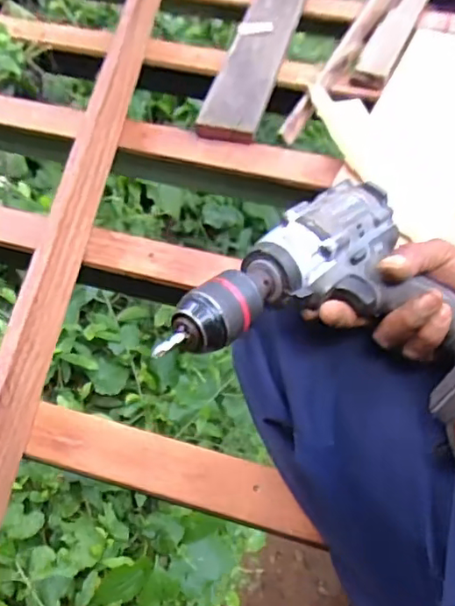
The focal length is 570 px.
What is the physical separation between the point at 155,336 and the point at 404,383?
2.594ft

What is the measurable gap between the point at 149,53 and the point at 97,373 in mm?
557

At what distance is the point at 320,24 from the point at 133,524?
0.99 m

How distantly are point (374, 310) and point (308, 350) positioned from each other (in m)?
0.07

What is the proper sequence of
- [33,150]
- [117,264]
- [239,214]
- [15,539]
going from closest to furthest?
[117,264] → [15,539] → [33,150] → [239,214]

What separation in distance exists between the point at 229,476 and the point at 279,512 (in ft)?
0.21

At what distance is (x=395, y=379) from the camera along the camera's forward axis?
1.487ft

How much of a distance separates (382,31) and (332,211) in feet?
2.70

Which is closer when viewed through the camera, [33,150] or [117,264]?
[117,264]

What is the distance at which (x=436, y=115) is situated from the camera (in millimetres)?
1264

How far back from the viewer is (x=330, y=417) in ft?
1.46

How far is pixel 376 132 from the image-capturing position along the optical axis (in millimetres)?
1258

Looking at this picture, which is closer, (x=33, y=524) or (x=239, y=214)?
(x=33, y=524)

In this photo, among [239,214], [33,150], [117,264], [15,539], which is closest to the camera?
[117,264]

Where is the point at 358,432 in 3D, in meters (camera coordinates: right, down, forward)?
(0.100, 0.103, 0.438)

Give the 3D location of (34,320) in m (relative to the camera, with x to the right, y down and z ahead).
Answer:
(-0.204, 0.024, 0.599)

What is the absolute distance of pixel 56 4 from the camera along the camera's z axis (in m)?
1.36

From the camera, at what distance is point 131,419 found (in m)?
1.02

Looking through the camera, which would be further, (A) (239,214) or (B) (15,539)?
(A) (239,214)

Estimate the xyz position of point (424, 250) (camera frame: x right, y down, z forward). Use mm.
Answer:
(140, -31, 443)

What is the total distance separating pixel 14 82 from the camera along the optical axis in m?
1.16

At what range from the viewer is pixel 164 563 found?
1.01m

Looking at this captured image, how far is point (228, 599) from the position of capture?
1520mm
